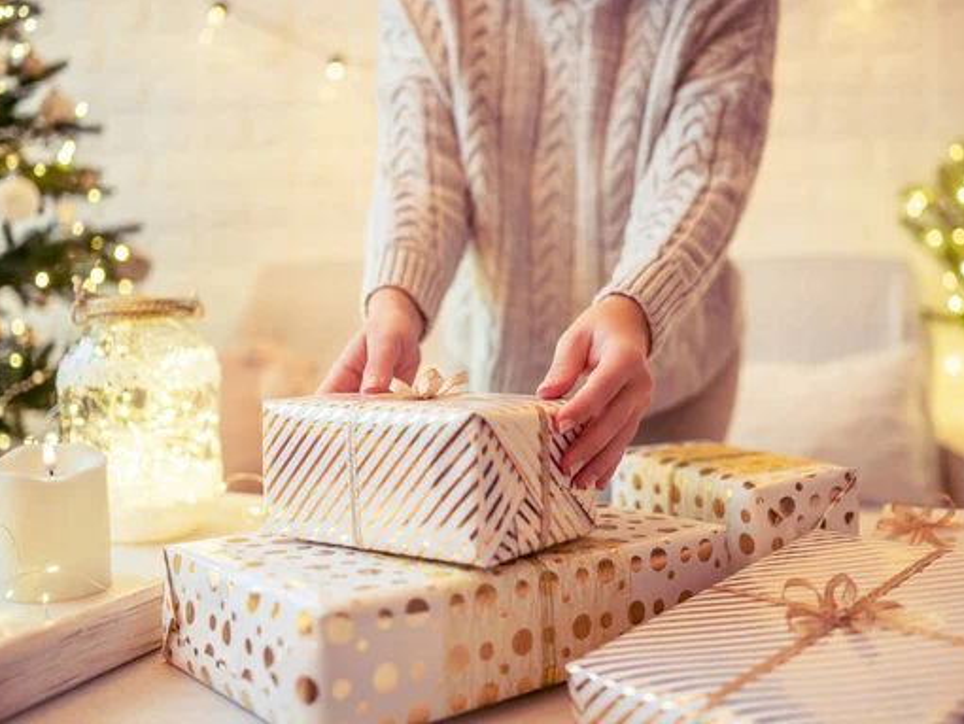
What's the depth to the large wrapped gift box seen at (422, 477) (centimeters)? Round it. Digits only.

91

